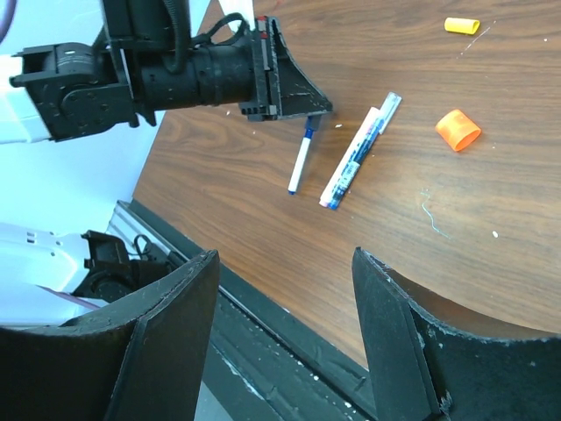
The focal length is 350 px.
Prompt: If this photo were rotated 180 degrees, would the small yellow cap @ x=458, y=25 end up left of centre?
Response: yes

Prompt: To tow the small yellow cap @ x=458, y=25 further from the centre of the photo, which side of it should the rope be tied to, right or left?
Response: right

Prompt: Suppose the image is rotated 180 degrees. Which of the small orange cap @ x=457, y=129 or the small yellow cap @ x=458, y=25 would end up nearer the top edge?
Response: the small orange cap

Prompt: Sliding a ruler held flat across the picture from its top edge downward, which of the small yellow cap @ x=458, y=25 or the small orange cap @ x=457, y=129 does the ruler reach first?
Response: the small yellow cap

